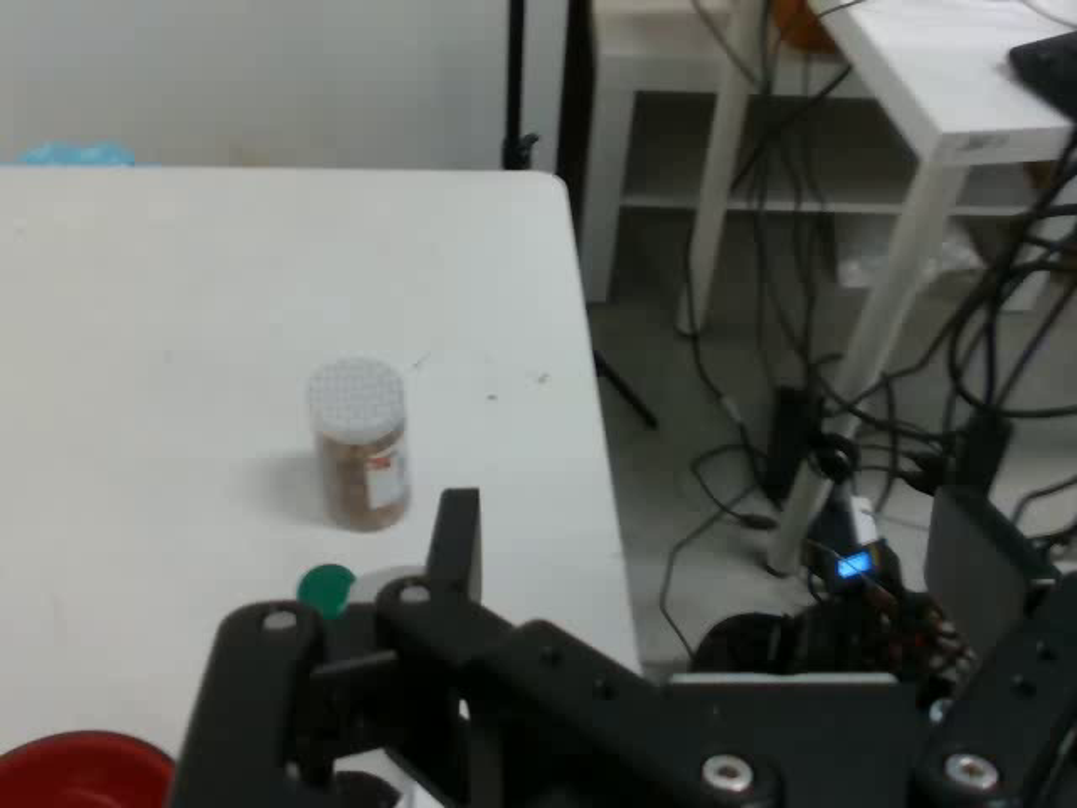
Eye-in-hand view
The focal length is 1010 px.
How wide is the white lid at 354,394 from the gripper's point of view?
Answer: 6.0 centimetres
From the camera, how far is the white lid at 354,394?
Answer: 66.0 centimetres
